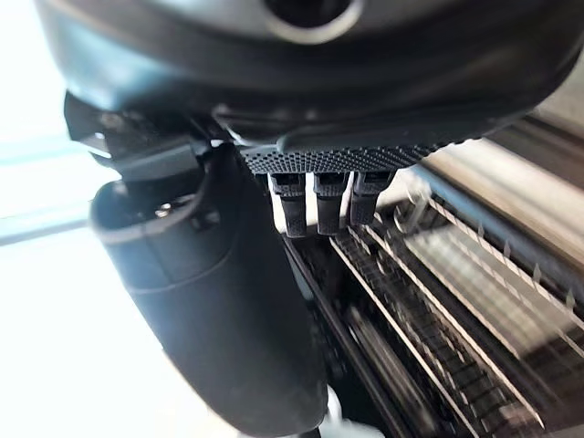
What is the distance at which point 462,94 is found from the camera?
49 mm

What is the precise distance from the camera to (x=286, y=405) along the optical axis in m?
0.088

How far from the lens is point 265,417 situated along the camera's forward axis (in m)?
0.088

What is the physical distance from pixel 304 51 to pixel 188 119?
0.077 ft

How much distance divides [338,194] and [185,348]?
0.349 ft

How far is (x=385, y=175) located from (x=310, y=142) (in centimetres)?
7.8

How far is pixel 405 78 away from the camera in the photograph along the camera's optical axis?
0.046m

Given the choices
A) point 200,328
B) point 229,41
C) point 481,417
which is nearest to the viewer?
point 229,41

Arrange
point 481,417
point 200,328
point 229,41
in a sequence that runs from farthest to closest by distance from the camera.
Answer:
1. point 481,417
2. point 200,328
3. point 229,41

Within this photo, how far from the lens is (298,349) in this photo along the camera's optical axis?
3.32 inches

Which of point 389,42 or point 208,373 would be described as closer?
point 389,42

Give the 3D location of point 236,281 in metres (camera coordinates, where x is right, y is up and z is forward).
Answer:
(-0.012, -0.012, 0.063)

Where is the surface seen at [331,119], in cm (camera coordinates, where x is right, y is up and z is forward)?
(0.8, 2.1, 5.2)

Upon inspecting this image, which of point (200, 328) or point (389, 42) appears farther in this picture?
point (200, 328)

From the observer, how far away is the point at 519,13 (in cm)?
4.0

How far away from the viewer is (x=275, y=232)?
73mm

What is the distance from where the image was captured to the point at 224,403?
3.22 inches

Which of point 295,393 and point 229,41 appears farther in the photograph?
point 295,393

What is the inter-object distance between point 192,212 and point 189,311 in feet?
0.080

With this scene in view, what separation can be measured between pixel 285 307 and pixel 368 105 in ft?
0.178

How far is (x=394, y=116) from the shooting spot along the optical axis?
0.052 m

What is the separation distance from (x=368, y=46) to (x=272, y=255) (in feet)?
0.158

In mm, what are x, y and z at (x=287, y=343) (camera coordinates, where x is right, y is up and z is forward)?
(-1, -33, 80)
